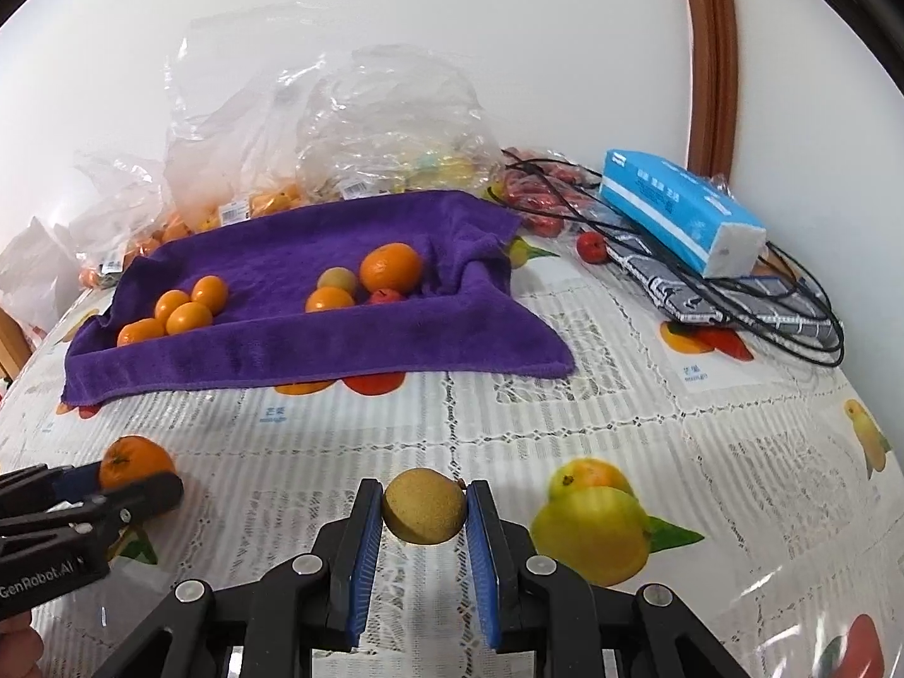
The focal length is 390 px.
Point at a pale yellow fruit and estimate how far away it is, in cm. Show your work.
Position in the image: (425, 503)
Opposite edges: (424, 468), (424, 544)
Span in the image = 544 - 468 = 76 px
Actual span ≈ 2.2 cm
Distance from the camera = focal length · actual span / span in the image = 390 · 2.2 / 76 = 11.3 cm
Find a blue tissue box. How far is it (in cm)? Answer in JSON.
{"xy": [692, 218], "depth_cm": 23.2}
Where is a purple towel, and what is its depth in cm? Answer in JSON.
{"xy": [464, 324], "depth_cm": 19.9}
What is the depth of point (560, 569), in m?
0.07
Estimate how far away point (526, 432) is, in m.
0.18
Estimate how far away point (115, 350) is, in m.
0.21
